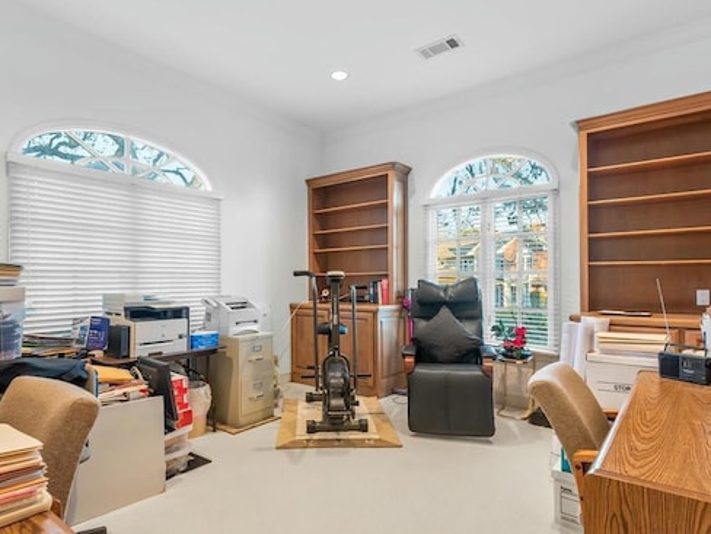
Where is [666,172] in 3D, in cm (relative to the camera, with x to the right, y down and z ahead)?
(244, -74, 364)

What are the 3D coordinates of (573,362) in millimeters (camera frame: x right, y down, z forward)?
(1577, 699, 3286)

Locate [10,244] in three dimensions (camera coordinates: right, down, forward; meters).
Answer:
(-2.40, -0.16, 2.88)

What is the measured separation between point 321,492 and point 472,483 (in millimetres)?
891

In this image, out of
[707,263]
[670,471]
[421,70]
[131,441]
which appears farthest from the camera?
[421,70]

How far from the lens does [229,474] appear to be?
8.56 feet

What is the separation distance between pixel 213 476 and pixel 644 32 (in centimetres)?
449

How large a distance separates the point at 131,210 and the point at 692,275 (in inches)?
178

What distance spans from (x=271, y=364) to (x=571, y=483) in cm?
239

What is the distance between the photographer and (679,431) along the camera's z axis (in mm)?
1294

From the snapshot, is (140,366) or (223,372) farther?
(223,372)

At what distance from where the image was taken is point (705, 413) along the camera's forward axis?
1467 mm

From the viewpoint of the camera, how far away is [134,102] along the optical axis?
11.8ft

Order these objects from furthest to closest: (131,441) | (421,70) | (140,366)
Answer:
(421,70) > (140,366) > (131,441)

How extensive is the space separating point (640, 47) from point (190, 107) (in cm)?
385

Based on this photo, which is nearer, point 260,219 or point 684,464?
point 684,464

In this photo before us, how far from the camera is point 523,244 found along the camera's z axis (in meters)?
4.27

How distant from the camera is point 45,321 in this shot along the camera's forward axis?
306 centimetres

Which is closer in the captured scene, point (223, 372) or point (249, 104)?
point (223, 372)

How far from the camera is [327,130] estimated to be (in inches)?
217

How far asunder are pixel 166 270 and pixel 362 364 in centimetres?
211

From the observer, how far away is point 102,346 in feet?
9.48

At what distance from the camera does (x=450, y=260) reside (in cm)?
465
